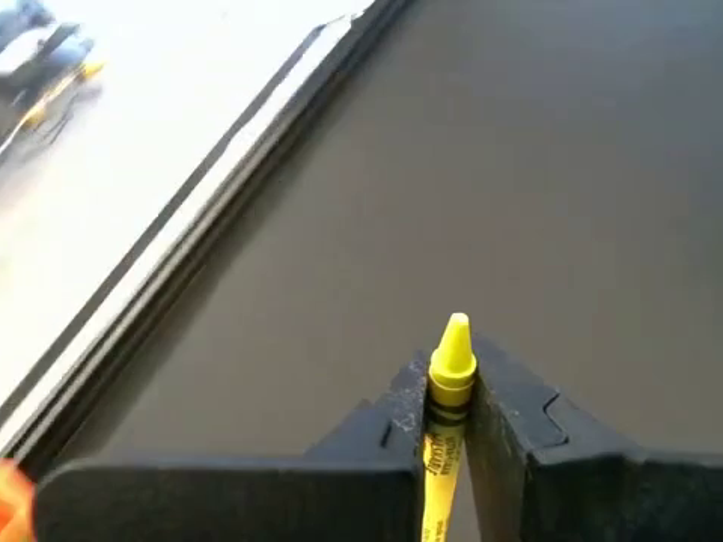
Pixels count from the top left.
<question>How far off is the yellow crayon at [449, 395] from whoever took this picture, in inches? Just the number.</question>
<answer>3.5</answer>
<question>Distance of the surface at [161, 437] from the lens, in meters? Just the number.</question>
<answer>0.280</answer>
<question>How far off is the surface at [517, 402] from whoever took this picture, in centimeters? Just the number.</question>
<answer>7.3</answer>
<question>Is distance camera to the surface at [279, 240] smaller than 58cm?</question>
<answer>Yes</answer>
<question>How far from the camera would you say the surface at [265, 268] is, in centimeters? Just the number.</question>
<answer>32.4</answer>
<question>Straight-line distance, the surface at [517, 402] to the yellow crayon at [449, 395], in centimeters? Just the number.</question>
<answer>1.8</answer>
